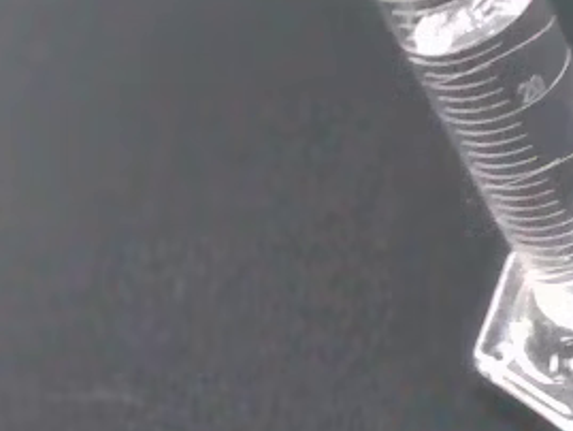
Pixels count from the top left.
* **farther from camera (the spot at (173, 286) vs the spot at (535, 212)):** The spot at (173, 286)
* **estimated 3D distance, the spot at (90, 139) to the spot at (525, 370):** 21.5 cm
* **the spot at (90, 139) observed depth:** 44.3 cm
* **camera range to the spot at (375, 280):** 32.3 cm
